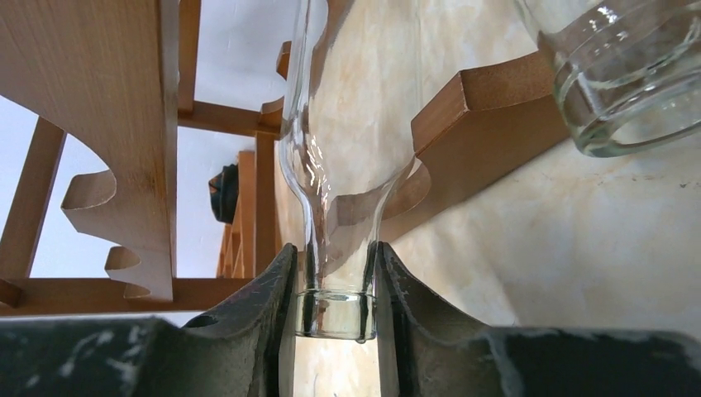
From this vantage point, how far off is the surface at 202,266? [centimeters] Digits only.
74.5
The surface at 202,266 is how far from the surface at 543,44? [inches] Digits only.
30.4
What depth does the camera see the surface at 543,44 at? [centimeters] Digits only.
8.0
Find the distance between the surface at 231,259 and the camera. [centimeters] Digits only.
54.7
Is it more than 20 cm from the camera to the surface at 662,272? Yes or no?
no
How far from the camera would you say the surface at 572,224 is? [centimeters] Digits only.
11.1
